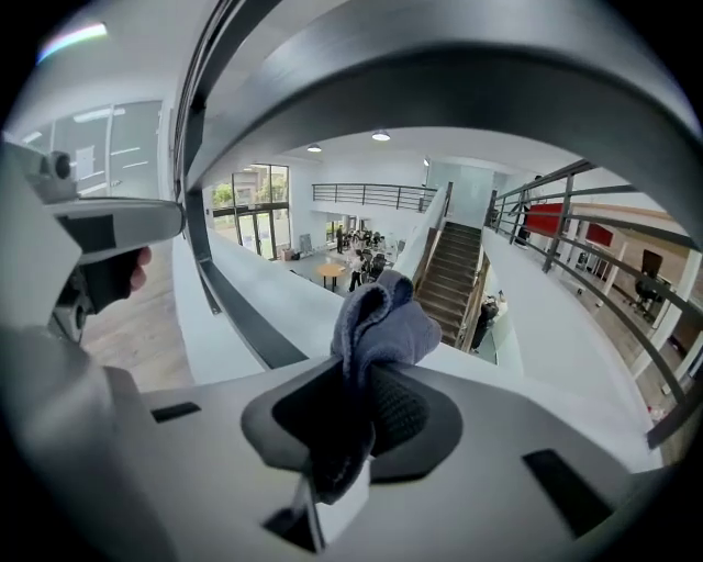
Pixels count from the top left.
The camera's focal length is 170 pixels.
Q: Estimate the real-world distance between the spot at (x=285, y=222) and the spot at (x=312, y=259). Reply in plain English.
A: Going straight from the spot at (x=285, y=222) to the spot at (x=312, y=259) covers 2.40 m.
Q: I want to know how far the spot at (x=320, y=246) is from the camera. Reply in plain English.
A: The estimated depth of the spot at (x=320, y=246) from the camera is 9.85 m.
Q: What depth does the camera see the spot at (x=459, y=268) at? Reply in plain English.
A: Seen from the camera, the spot at (x=459, y=268) lies at a depth of 4.06 m.
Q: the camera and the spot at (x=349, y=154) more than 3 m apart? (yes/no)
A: yes
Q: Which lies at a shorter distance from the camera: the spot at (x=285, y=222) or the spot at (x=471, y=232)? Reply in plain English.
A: Between the spot at (x=285, y=222) and the spot at (x=471, y=232), the one closer to the camera is the spot at (x=471, y=232).
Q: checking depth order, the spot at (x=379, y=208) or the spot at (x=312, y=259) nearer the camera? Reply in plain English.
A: Checking the spot at (x=379, y=208) against the spot at (x=312, y=259), the one with less depth is the spot at (x=379, y=208).
